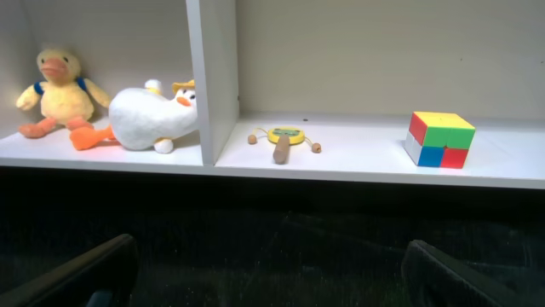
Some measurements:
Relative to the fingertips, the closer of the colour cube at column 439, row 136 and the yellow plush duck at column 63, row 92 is the colour cube.
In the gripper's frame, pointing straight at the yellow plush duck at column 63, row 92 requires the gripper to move down.
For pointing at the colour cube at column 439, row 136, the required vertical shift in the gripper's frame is down.
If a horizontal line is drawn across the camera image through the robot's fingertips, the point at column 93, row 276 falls below it.
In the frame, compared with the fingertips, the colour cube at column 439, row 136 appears higher.
